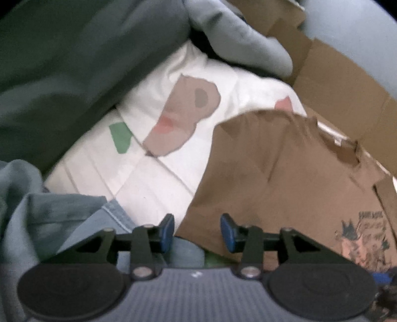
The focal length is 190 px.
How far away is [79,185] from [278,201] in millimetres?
247

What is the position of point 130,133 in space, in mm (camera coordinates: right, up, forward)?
(-88, 51, 240)

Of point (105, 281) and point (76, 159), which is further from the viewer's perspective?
point (76, 159)

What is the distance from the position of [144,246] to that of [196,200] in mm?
111

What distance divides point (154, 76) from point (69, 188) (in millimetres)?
200

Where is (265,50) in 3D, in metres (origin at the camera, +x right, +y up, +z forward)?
(0.132, 0.223, 0.270)

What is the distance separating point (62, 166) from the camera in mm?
199

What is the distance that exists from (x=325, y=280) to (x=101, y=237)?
3.90 inches

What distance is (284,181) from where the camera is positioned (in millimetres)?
234

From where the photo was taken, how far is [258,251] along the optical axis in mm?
69

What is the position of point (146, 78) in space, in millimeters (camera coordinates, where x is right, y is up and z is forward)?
(-73, 141, 250)

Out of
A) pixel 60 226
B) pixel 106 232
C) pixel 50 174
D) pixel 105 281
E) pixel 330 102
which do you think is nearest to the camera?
pixel 105 281

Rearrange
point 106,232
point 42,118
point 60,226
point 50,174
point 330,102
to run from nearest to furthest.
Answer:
point 106,232 < point 60,226 < point 42,118 < point 50,174 < point 330,102

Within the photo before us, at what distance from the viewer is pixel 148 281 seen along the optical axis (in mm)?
51

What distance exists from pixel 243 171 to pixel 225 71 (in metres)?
0.190

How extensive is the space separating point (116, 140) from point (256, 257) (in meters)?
0.224

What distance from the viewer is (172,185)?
0.204 metres

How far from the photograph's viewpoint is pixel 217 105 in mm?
255

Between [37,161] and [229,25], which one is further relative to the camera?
[229,25]

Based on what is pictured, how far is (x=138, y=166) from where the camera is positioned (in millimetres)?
216

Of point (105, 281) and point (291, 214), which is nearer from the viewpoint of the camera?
point (105, 281)

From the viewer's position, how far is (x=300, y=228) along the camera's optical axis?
0.205 meters

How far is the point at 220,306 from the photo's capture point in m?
0.040
